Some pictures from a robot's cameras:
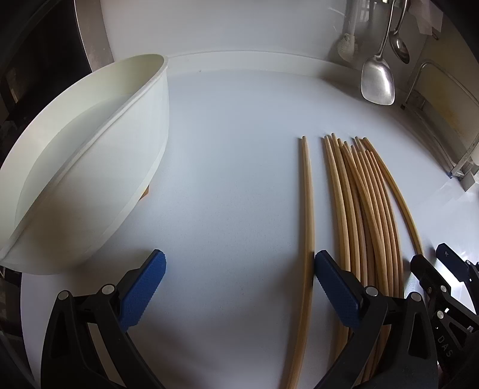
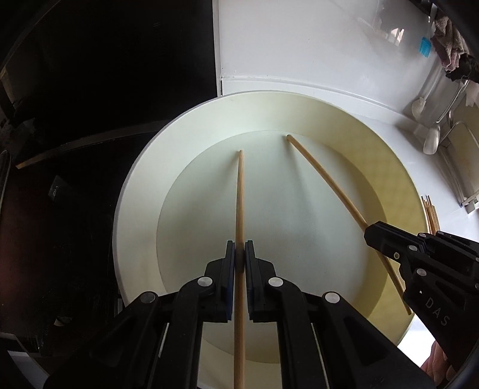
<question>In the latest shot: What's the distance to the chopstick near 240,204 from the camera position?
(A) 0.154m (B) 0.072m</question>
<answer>(A) 0.154m</answer>
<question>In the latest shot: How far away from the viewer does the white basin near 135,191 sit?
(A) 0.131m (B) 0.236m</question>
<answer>(A) 0.131m</answer>
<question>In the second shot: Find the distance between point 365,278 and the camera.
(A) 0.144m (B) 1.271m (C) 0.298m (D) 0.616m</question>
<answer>(A) 0.144m</answer>
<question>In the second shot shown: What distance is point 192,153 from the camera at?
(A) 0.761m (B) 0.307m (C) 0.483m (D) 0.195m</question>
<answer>(D) 0.195m</answer>
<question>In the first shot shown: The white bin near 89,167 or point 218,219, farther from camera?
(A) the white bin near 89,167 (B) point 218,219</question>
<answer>(B) point 218,219</answer>
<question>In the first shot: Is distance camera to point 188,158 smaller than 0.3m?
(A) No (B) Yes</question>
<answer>(B) Yes</answer>
